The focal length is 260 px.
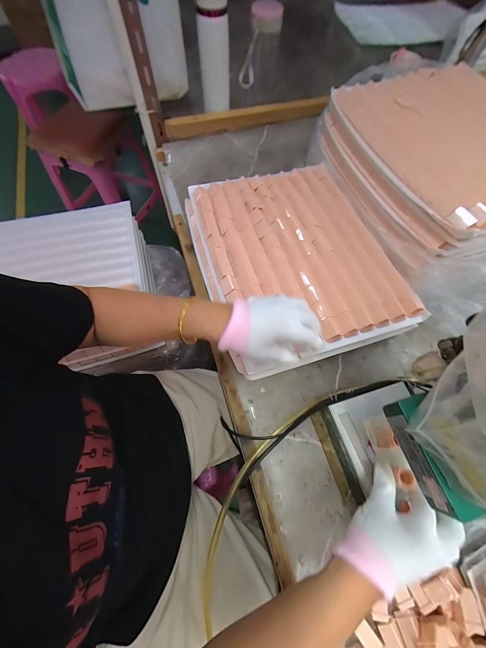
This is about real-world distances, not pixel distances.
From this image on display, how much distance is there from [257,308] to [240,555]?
420 mm

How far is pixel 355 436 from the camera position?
357mm

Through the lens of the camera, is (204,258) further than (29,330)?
Yes

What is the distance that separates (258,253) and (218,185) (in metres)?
0.186

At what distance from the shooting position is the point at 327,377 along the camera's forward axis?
436 millimetres

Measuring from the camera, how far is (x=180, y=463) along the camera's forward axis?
1.433ft

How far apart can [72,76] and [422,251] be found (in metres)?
0.721

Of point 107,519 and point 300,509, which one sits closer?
point 107,519

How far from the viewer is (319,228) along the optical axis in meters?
0.484

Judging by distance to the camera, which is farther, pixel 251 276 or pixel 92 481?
pixel 251 276

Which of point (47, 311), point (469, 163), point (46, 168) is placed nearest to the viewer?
point (47, 311)

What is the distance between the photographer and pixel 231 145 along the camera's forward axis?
25.49 inches

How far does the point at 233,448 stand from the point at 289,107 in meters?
0.859

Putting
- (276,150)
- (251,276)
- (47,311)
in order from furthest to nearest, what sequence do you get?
(276,150)
(251,276)
(47,311)

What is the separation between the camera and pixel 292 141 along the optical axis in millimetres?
684

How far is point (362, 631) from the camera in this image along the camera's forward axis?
299mm

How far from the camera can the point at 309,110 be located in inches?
26.66

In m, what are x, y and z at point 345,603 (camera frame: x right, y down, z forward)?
(0.094, 0.256, 0.239)

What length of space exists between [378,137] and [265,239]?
295 mm

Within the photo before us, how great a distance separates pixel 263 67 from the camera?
2.120 ft

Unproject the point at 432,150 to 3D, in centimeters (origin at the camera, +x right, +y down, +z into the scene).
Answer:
(37.8, -34.6, 52.1)

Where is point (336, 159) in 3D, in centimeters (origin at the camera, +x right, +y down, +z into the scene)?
(18.9, -33.4, 52.9)

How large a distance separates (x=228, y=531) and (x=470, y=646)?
0.320 meters
